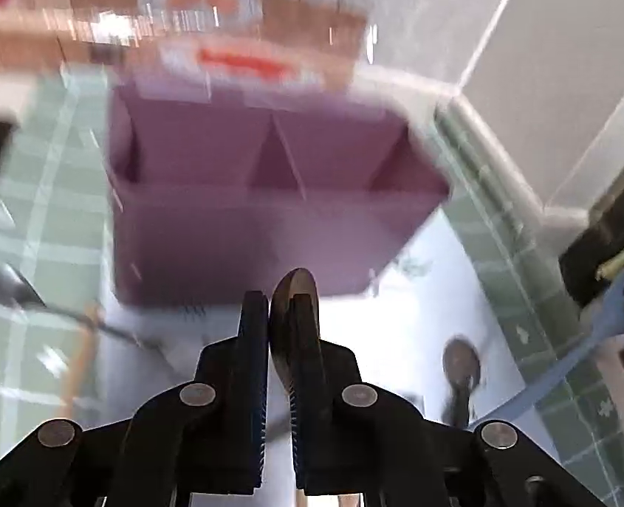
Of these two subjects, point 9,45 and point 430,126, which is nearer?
point 9,45

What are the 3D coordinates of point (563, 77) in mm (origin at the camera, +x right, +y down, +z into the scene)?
(242, -155, 358)

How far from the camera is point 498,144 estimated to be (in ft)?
1.460

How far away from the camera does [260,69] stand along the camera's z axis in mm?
410

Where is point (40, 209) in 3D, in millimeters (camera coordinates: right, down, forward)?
(-180, -24, 262)

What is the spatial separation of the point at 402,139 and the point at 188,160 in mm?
138

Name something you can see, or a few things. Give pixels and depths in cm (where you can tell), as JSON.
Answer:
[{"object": "purple divided utensil caddy", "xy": [266, 204], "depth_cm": 20.2}, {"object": "wooden spoon", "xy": [299, 289]}]

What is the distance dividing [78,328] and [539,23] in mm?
477

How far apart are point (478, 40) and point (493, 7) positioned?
0.044m

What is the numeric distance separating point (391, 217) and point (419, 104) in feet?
0.980

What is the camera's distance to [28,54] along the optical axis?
1.072 ft

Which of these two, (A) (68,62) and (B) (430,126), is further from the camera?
(B) (430,126)

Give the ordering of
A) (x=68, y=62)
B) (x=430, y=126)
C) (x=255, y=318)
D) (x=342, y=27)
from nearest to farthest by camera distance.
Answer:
1. (x=255, y=318)
2. (x=68, y=62)
3. (x=342, y=27)
4. (x=430, y=126)

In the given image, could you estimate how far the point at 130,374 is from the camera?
228 millimetres

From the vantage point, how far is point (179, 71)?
0.386 metres

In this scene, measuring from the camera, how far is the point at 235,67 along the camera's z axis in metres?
0.402

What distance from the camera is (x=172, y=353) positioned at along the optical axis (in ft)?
0.808

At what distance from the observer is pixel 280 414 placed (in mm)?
240
